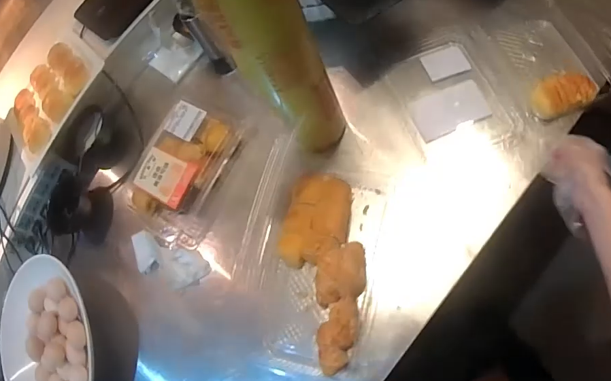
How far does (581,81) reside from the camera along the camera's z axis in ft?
1.831

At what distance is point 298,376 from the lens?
555 millimetres

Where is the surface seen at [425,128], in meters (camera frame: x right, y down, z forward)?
(0.181, -0.098, 0.628)

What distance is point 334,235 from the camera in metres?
0.585

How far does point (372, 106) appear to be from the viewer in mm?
674

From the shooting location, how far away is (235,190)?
71.2 cm

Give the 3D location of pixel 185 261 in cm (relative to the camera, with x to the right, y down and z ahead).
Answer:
(-20.5, 10.6, 67.3)

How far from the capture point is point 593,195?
377 millimetres

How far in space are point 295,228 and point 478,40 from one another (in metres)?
0.442

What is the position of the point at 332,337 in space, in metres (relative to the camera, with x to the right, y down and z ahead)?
(0.031, 0.193, 0.533)

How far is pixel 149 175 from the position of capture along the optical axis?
0.705 m

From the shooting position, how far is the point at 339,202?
1.957 feet

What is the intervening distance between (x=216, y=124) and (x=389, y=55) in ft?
1.019

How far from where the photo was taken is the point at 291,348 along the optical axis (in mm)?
575

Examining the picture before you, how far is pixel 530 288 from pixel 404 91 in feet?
3.140
